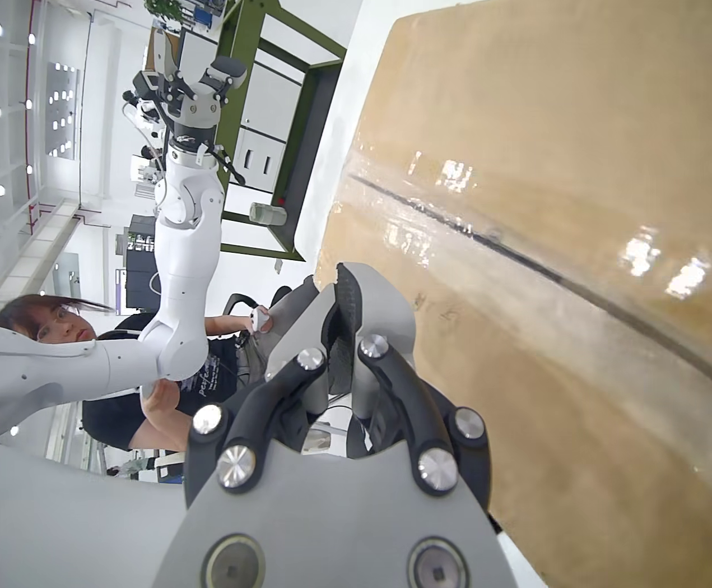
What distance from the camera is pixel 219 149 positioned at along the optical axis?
41.8cm

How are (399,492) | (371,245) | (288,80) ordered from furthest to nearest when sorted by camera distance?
(288,80), (371,245), (399,492)

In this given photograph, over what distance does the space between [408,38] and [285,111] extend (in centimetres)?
170.5

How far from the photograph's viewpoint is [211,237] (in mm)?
457

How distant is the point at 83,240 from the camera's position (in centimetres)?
445.2

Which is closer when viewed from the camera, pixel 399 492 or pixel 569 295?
pixel 399 492

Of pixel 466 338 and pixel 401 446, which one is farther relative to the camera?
pixel 466 338

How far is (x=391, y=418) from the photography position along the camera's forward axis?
0.07 metres

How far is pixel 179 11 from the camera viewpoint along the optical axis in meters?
3.66

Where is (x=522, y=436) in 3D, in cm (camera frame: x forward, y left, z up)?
(12.7, -7.9, -6.8)

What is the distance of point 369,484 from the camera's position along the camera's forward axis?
57 mm

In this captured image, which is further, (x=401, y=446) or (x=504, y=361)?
(x=504, y=361)

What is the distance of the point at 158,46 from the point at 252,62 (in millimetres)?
409

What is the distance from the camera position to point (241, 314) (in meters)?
1.07

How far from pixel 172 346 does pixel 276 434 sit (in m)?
0.51

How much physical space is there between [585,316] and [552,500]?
0.284ft

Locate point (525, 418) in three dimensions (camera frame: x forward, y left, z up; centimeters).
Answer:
(12.5, -7.9, -5.9)

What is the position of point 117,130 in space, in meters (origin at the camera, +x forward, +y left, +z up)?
(4.323, 4.392, 3.004)

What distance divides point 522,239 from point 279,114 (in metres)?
1.84

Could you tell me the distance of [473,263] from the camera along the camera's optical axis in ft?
0.46

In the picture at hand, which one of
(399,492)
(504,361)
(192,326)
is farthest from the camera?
(192,326)

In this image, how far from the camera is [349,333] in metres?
0.11

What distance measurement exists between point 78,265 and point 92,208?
1183mm
